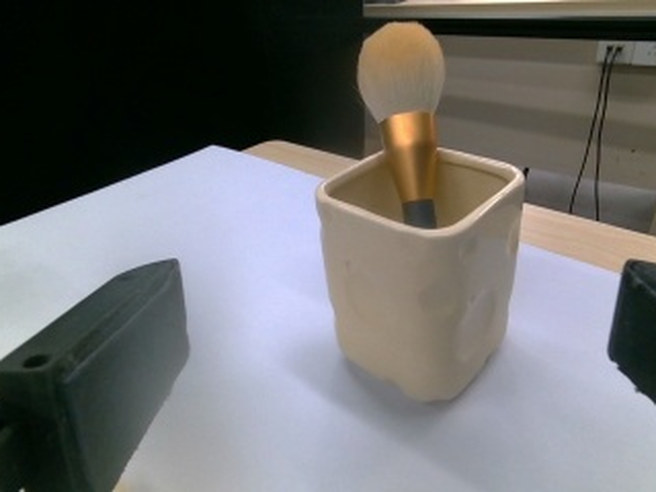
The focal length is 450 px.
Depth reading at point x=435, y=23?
Maybe 40.6 inches.
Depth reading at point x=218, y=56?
Maybe 37.5 inches.
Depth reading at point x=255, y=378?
Maybe 10.4 inches.
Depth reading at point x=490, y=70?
Maybe 52.8 inches.
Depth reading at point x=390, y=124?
Maybe 9.0 inches.
